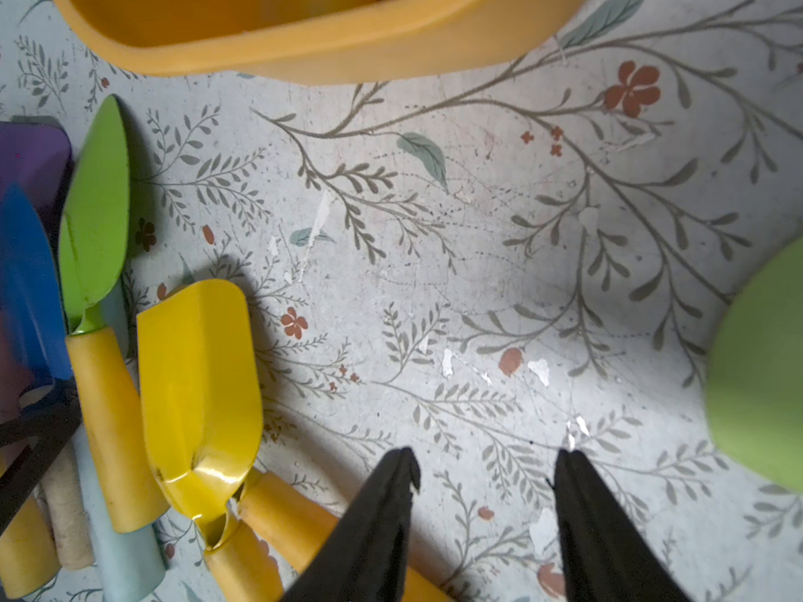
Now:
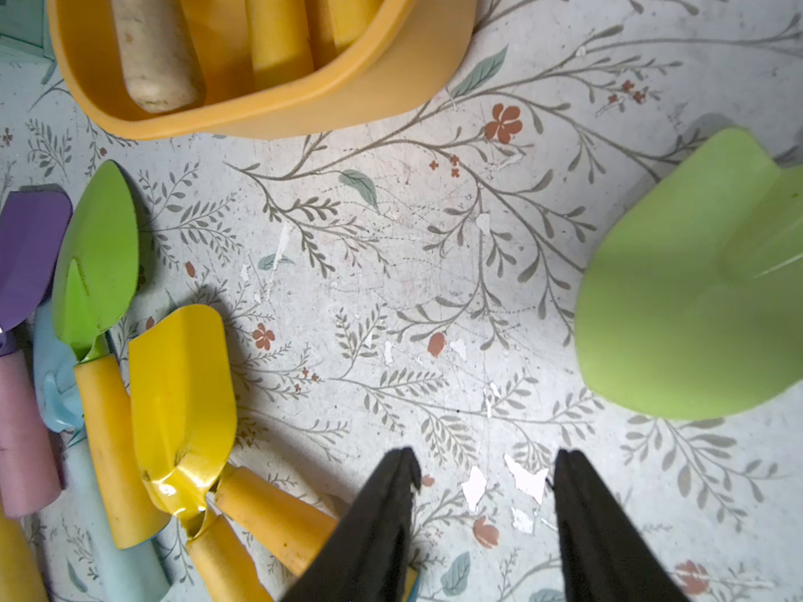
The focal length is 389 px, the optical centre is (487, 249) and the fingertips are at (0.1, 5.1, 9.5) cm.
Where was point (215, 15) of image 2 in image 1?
out of view
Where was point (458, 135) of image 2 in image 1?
[566, 99]
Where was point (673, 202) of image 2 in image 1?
out of view
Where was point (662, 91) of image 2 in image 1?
out of view
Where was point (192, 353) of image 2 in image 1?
[212, 337]
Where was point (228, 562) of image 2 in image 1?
[251, 576]
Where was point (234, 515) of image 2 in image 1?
[260, 529]
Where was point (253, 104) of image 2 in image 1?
[300, 39]
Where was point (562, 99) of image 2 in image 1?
[725, 63]
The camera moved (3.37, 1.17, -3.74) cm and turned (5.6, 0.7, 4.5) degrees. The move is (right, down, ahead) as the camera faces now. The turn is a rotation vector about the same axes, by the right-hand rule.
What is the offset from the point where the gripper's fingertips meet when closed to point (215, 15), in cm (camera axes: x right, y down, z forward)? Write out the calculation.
In image 1: out of view, so can't triangulate
Depth ≈ 20.0 cm
Right of the camera ≈ -14.0 cm
Down from the camera ≈ -11.3 cm
From the fingertips = (right, down, depth) - fingertips = (-14.0, -11.3, 20.0) - (0.1, 5.1, 9.5) = (-14.1, -16.4, 10.5) cm
Is that point where the fingertips would close? no
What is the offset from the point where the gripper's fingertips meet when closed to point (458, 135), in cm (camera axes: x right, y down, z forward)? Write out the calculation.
In image 1: (566, 99)
Lens distortion: small
With the camera's turn undone = (566, 99) rotated by (-5.6, -0.7, -4.5) degrees = (548, 136)
Parallax in x = 548 - 458 = 90 px
Pixels from centre = 548 - 487 = 61 px
Depth = (focal length · move right - pixels from centre · move ahead) / parallax = (389 · 3.37 - 61 · (-3.74)) / 90 = (1310.93 - (-228.14)) / 90 = 1539.07 / 90 = 17.1 cm
Right of the camera ≈ -1.3 cm
Down from the camera ≈ -4.7 cm
From the fingertips = (right, down, depth) - fingertips = (-1.3, -4.7, 17.1) - (0.1, 5.1, 9.5) = (-1.4, -9.8, 7.6) cm
Is that point where the fingertips would close? no
